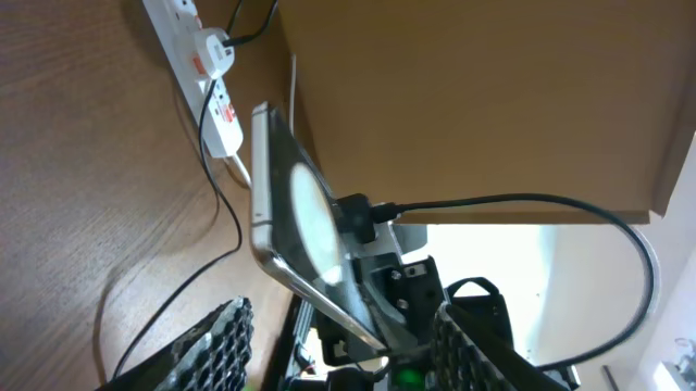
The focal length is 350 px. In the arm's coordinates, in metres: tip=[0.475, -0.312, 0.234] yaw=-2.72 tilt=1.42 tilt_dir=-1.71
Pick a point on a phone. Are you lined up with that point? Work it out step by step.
Phone: pixel (310, 261)
Going straight down, the gripper lands: left of the picture
Gap right in the picture: about 0.016 m
Gap up in the picture: about 0.024 m
Picture right, in the arm's axes = (cos(yaw), sin(yaw)) = (cos(-2.72), sin(-2.72)) = (-0.912, -0.409)
Picture up, in the arm's axes = (-sin(yaw), cos(yaw)) = (0.409, -0.912)
Move = gap right * picture right + gap up * picture up = 0.016 * (-0.912, -0.409) + 0.024 * (0.409, -0.912) = (-0.005, -0.028) m
Goal = tip + move = (0.475, -0.312) + (-0.005, -0.028) = (0.470, -0.340) m
Distance to move = sqrt((-0.005)^2 + (-0.028)^2) = 0.028 m
Lined up (within 0.02 m)? 0.028 >= 0.02, so no
